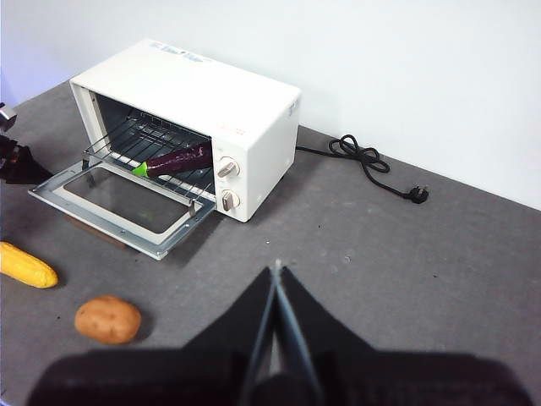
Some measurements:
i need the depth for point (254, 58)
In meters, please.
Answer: Point (254, 58) sits about 0.897 meters away.
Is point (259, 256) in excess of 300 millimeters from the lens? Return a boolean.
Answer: True
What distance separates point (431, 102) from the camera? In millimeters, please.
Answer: About 787 millimeters.
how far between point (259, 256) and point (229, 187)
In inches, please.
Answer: It comes to 5.5 inches.
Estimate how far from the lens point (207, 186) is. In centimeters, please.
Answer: The depth is 71.8 centimeters.
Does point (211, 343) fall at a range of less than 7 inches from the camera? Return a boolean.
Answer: True
